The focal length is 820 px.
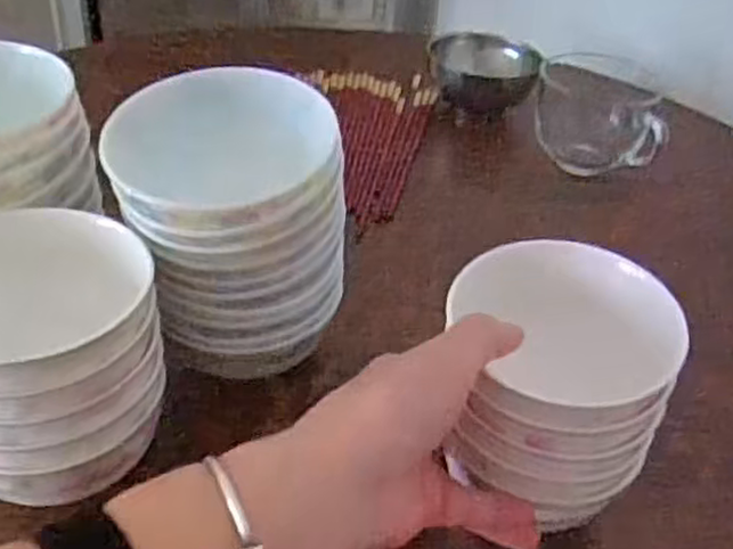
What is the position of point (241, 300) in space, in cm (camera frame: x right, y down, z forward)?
(-6.3, 1.3, 41.6)

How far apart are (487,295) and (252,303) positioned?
12.1cm

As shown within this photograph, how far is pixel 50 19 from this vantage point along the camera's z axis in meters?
1.446

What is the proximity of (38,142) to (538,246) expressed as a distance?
247 mm

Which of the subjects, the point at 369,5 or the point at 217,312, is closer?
the point at 217,312

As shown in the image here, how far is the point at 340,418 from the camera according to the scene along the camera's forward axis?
0.969 ft

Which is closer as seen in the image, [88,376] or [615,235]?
[88,376]

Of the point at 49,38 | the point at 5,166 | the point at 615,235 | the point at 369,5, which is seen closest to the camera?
the point at 5,166

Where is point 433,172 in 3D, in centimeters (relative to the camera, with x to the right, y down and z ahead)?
(6.7, -10.2, 81.3)

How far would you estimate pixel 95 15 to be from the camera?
5.163 feet

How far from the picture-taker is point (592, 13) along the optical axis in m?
1.280

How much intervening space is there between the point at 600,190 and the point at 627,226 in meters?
0.042

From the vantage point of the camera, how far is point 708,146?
2.567 ft

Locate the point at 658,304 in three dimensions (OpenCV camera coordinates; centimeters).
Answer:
(13.2, 1.4, 36.4)

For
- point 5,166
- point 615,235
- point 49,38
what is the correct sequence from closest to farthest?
point 5,166 → point 615,235 → point 49,38

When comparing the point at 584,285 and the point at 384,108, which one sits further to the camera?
the point at 384,108

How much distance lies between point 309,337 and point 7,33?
3.832ft

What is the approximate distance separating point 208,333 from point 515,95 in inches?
17.11

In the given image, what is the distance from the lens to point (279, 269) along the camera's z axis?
411mm

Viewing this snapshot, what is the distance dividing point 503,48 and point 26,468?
23.51 inches

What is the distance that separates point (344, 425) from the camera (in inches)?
11.62

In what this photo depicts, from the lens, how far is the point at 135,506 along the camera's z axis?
0.837 ft

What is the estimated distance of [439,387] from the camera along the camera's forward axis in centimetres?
31.5
